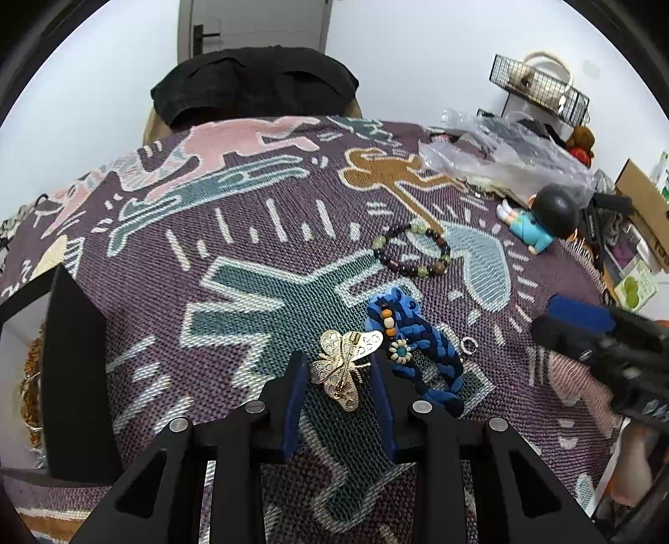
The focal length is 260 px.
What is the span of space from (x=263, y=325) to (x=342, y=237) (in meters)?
0.095

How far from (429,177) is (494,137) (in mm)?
167

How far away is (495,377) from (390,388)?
99 mm

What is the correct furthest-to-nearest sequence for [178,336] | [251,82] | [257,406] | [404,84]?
[404,84] > [251,82] > [178,336] > [257,406]

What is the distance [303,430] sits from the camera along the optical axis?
10.7 centimetres

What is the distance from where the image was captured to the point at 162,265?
165mm

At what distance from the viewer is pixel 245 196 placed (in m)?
0.230

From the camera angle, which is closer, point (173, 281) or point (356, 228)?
point (173, 281)

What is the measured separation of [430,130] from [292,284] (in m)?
0.478

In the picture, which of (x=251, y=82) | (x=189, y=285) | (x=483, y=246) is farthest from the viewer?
(x=251, y=82)

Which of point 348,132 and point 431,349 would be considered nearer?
point 431,349

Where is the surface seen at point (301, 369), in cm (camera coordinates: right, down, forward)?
(-1.4, 4.3, 10.7)

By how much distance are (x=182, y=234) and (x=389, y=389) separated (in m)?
0.194

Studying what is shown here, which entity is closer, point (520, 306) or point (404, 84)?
point (520, 306)

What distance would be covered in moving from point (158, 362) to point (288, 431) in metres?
0.101

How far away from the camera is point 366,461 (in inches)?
3.92

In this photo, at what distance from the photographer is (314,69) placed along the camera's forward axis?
45.1cm

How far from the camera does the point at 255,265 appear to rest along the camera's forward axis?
0.570 ft

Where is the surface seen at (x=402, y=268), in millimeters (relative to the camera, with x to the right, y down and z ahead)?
(50, -3, 184)

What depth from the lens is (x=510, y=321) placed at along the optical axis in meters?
0.167

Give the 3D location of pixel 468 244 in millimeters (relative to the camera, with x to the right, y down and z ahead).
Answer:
(127, -28, 222)

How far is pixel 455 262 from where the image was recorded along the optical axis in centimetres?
20.2

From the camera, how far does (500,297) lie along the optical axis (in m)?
0.182
